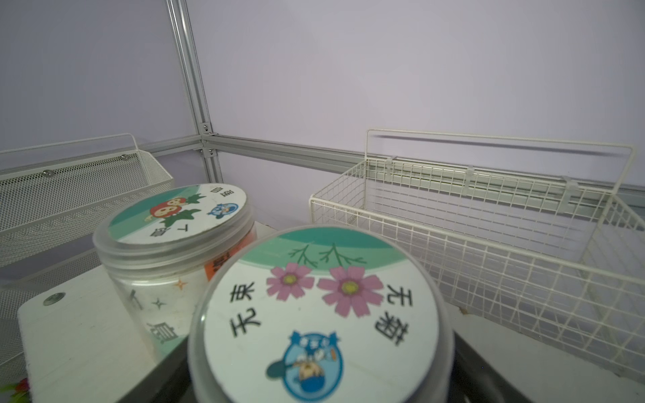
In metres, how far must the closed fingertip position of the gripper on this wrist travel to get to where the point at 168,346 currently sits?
0.098

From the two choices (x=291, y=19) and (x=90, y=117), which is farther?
(x=90, y=117)

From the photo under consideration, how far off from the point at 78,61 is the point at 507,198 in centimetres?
74.1

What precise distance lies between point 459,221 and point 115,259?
14.53 inches

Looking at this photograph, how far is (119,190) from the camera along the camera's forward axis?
0.488 metres

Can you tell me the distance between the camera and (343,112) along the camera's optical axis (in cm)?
37.5

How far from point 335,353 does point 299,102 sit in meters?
0.419

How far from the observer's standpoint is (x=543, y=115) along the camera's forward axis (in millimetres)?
242

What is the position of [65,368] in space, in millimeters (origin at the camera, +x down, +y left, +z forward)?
(102, 160, 143)

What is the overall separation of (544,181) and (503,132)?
0.215 feet

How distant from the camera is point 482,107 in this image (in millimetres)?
269

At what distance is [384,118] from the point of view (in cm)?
34.0

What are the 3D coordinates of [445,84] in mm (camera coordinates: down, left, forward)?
(-131, -159, 283)

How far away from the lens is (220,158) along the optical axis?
0.646 metres

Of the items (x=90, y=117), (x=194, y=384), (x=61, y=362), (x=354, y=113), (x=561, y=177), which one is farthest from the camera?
(x=90, y=117)

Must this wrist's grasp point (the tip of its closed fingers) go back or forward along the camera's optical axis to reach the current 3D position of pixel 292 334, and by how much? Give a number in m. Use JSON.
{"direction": "back", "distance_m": 0.033}

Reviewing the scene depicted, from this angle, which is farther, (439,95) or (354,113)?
(354,113)

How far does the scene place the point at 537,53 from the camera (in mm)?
230

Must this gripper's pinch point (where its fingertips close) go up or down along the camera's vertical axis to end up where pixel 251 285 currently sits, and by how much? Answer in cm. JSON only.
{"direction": "up", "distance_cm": 2.2}

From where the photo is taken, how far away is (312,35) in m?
0.363

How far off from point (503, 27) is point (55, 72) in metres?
0.690

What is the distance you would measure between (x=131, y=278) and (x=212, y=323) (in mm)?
76

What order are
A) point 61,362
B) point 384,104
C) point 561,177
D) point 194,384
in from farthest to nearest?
point 384,104
point 561,177
point 61,362
point 194,384

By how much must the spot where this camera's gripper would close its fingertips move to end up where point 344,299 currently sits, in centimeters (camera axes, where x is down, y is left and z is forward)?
(-2.0, -0.8, -2.3)

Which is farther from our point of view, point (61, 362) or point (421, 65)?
point (421, 65)

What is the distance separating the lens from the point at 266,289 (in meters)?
0.076

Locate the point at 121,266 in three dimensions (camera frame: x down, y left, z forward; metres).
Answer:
(0.031, 0.095, 0.108)
